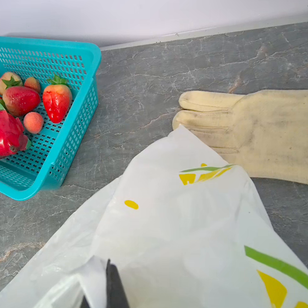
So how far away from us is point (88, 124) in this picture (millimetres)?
Approximately 397 mm.

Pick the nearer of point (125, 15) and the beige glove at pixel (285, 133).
Going with the beige glove at pixel (285, 133).

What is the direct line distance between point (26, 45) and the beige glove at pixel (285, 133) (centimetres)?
I'd say 46.2 cm.

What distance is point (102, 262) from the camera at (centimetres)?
Roughly 7.8 cm from the viewpoint.

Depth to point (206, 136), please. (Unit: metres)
Roughly 0.360 m.

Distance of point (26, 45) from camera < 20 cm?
no

